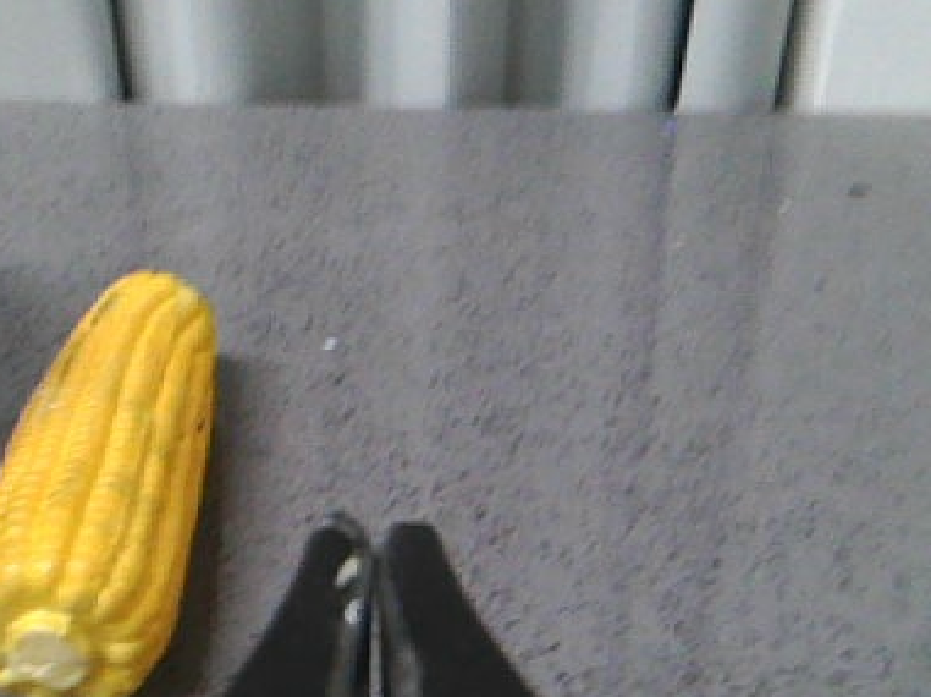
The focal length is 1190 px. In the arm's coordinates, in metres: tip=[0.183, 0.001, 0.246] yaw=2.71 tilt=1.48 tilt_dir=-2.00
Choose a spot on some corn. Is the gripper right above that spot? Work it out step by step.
Corn: at (62, 615)
Spot straight below the gripper: below the image
Offset right in the image ≈ -0.067 m
Offset up in the image ≈ 0.109 m
Image right, in the arm's axes = (cos(yaw), sin(yaw)) = (cos(2.71), sin(2.71)) = (-0.908, 0.418)
Image up, in the arm's axes = (-sin(yaw), cos(yaw)) = (-0.418, -0.908)
Move = offset right × image right + offset up × image up = -0.067 × (-0.908, 0.418) + 0.109 × (-0.418, -0.908) = (0.015, -0.127) m
Goal = tip + move = (0.183, 0.001) + (0.015, -0.127) = (0.198, -0.126) m
Distance to move = √(0.015² + (-0.127)²) = 0.128 m
Lined up (within 0.02 m)? 0.128 ≥ 0.02, so no
